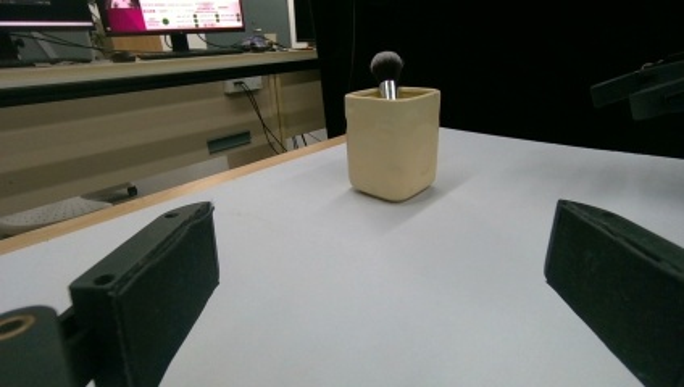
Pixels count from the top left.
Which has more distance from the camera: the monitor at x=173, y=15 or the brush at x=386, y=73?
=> monitor
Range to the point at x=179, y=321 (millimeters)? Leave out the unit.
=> 76
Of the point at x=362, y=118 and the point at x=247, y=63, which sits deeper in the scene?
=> point at x=247, y=63
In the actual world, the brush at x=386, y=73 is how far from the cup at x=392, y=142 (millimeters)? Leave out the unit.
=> 101
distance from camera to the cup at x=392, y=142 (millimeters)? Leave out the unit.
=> 345
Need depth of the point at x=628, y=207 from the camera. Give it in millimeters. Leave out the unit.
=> 342
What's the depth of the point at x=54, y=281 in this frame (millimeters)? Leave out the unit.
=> 276
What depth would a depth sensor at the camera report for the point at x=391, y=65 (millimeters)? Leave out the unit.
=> 393
